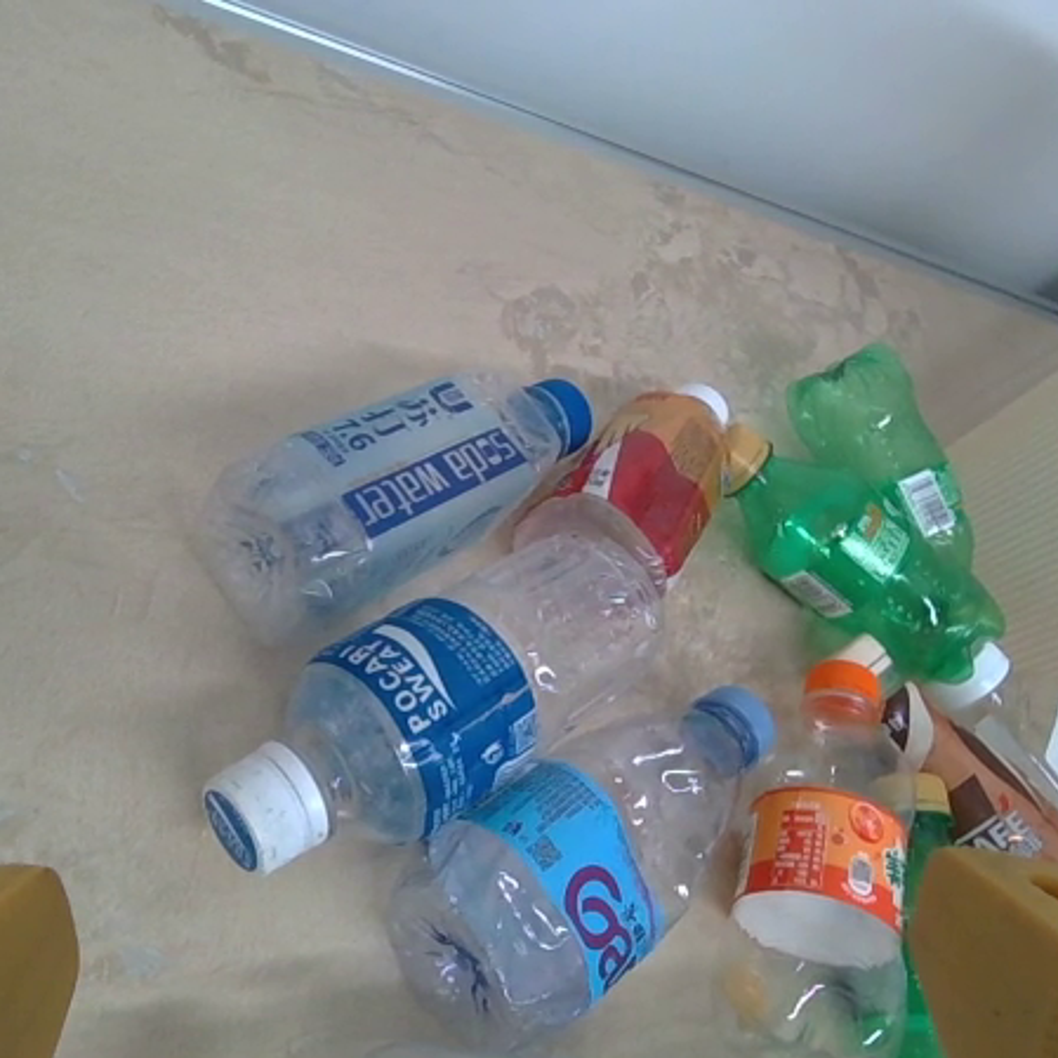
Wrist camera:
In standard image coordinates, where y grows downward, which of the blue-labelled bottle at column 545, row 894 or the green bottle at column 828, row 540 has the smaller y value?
The green bottle.

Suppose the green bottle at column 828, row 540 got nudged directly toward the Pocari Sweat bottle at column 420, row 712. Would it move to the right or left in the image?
Left.

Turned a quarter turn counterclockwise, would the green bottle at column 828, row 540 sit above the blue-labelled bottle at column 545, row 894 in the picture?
Yes.

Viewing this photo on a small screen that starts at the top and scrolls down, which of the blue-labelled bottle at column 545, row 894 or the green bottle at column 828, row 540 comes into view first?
The green bottle.

